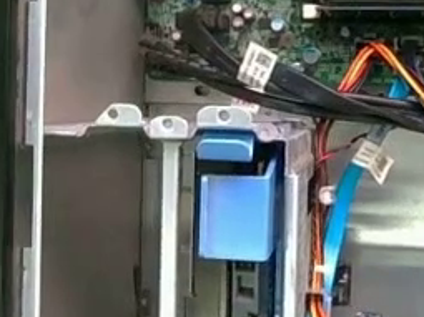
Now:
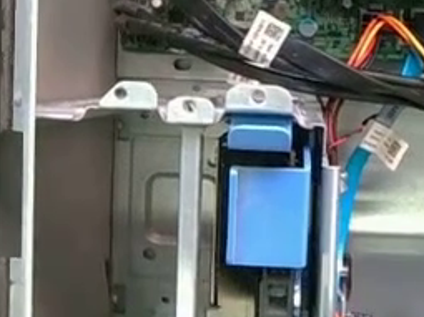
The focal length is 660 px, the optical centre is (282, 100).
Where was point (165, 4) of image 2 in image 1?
[183, 37]
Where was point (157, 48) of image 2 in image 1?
[177, 77]
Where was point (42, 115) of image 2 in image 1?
[50, 132]
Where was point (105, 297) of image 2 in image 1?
[132, 300]
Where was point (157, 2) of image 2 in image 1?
[176, 35]
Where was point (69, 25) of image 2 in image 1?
[93, 58]
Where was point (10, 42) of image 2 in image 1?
[24, 73]
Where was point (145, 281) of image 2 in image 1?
hidden
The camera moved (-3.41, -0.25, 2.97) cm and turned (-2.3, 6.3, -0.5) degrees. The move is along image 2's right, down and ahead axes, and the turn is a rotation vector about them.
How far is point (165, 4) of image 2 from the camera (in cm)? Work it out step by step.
In image 1: (183, 37)
Lens distortion: small
Without the rotation = (183, 37) rotated by (2.3, -6.3, 0.5) degrees = (107, 7)
Parallax in x = 107 − 165 = -58 px
Pixels from centre = 107 − 282 = -175 px
Depth = (focal length × move right − pixels from centre × move ahead) ÷ parallax = (660 × (-3.41) − (-175) × 2.97) ÷ (-58) = (-2250.6 − (-519.75)) ÷ (-58) = -1730.85 ÷ (-58) = 29.8 cm
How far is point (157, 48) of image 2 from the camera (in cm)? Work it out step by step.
In image 1: (177, 77)
Lens distortion: small
Without the rotation = (177, 77) rotated by (2.3, -6.3, 0.5) degrees = (101, 48)
Parallax in x = 101 − 157 = -56 px
Pixels from centre = 101 − 282 = -181 px
Depth = (focal length × move right − pixels from centre × move ahead) ÷ parallax = (660 × (-3.41) − (-181) × 2.97) ÷ (-56) = (-2250.6 − (-537.57)) ÷ (-56) = -1713.03 ÷ (-56) = 30.6 cm
